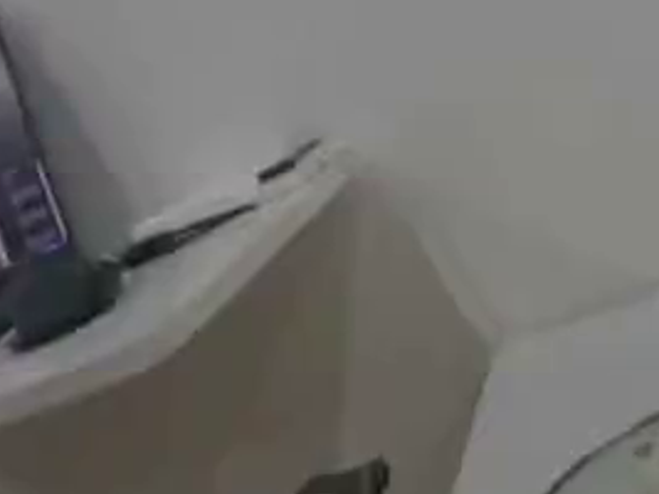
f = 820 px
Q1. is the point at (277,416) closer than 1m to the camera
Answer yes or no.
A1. yes

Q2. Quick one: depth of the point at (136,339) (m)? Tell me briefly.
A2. About 0.428m from the camera.

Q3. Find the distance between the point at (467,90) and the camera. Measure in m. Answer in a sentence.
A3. It's about 0.657m away.

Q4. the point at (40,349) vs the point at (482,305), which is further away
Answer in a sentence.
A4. It would be the point at (482,305).

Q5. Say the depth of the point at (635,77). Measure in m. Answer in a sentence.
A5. It's about 0.610m away.

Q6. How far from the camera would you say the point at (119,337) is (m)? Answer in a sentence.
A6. I'd say 0.451m.

